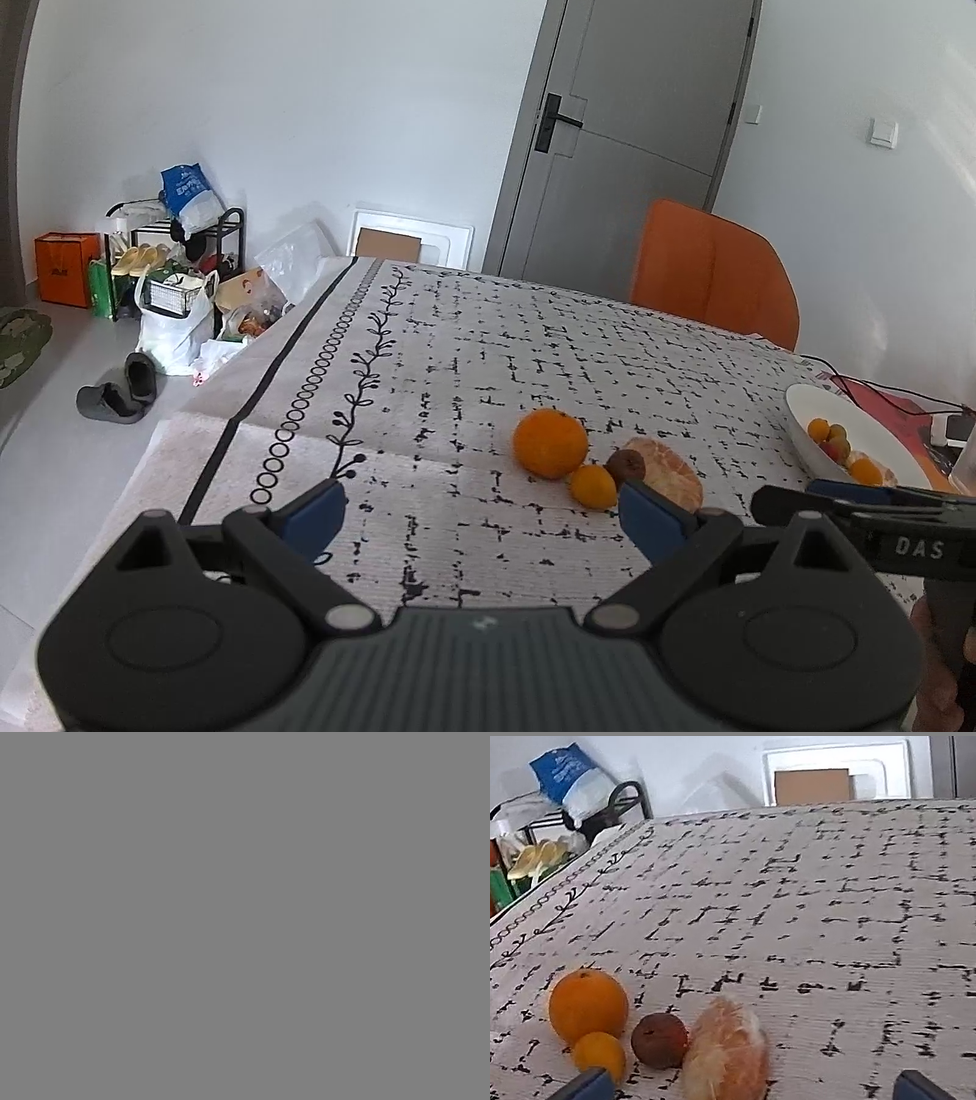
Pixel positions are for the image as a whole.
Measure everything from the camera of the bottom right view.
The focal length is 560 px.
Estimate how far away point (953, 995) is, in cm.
25.7
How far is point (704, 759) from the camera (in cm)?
184.3
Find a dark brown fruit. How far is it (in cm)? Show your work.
Position in the image: (660, 1041)
Endpoints: (630, 1041), (689, 1041)
Span in the image = 689 - 630 = 59 px
Physical span ≈ 2.7 cm
Distance from the camera = focal length × physical span / span in the image = 560 × 2.7 / 59 = 25.6 cm
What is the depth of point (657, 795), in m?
1.974
